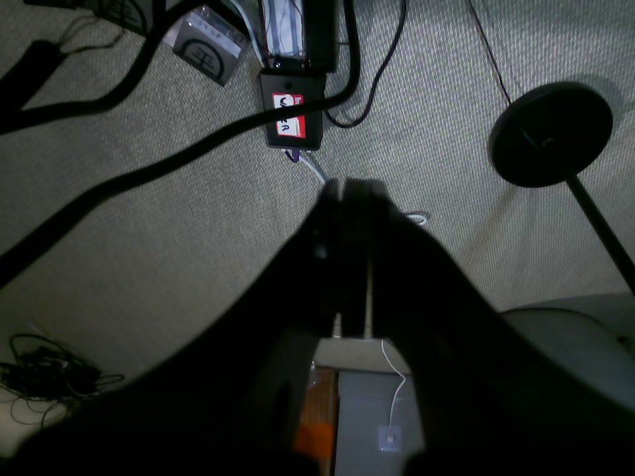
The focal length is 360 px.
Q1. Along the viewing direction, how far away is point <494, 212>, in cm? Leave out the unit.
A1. 74.4

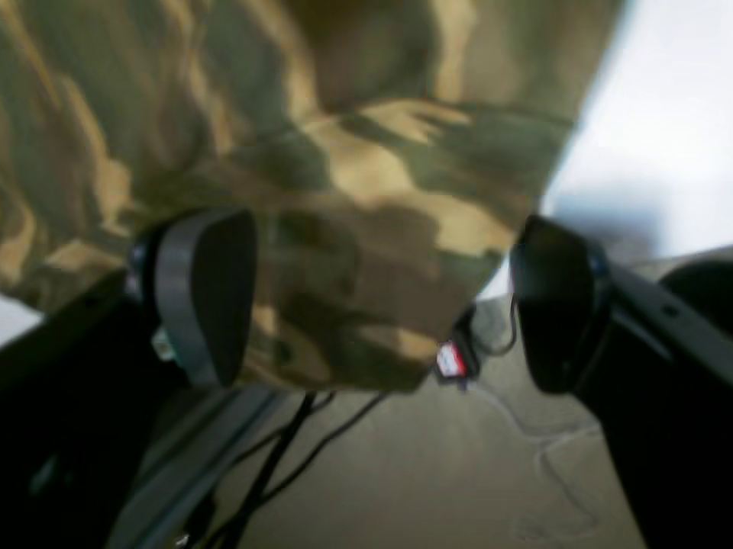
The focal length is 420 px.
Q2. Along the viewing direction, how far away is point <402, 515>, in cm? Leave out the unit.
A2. 122.6

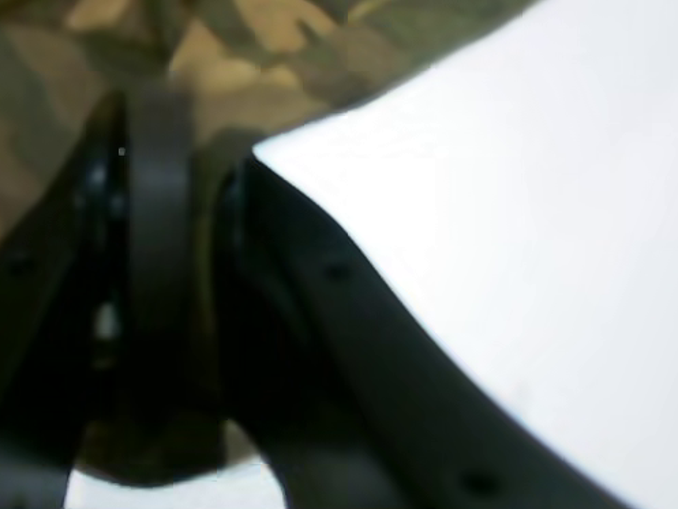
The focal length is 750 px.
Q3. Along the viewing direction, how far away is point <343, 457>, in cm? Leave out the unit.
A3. 7.1

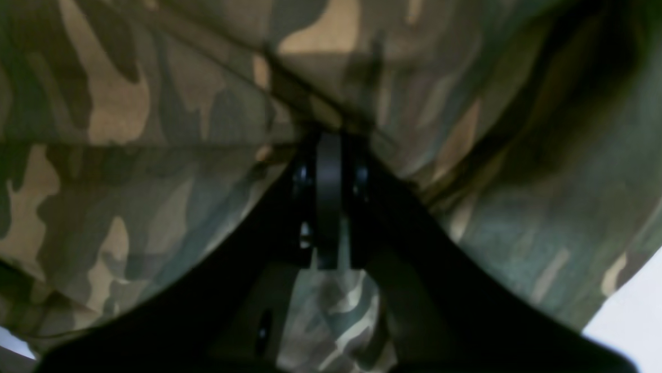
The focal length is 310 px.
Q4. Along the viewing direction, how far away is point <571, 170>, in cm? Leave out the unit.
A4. 10.9

